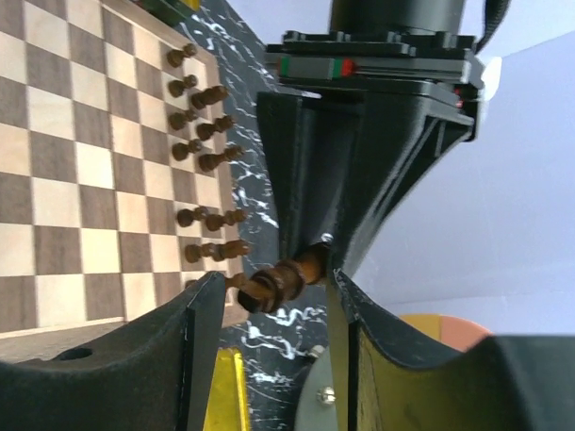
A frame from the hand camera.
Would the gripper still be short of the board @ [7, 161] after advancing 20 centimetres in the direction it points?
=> No.
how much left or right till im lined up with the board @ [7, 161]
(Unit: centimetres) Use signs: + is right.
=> -16.0
